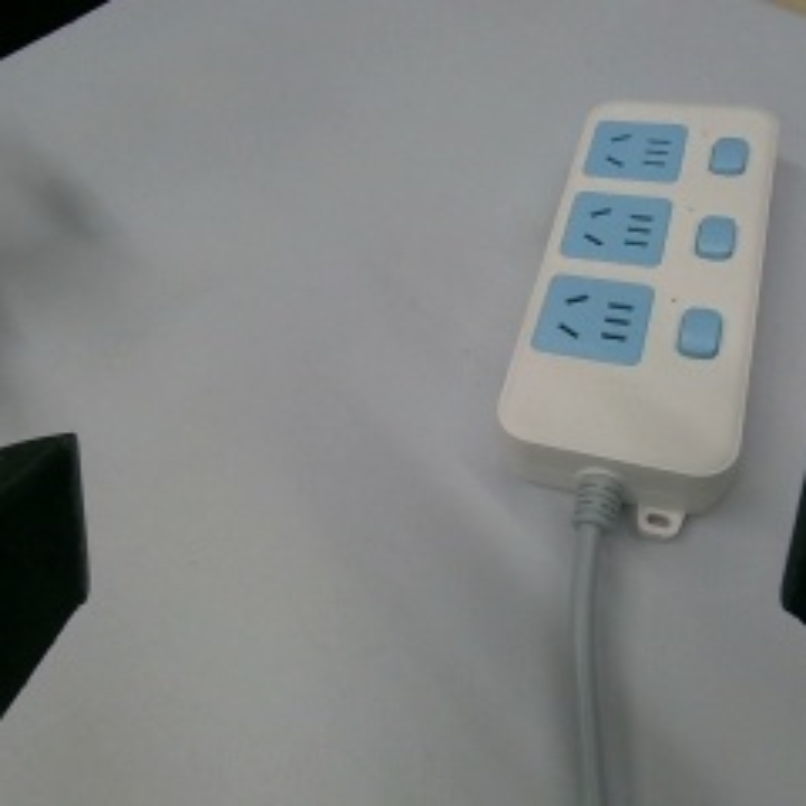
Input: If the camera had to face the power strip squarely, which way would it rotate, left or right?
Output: right
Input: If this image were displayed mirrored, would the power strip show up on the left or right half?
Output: left
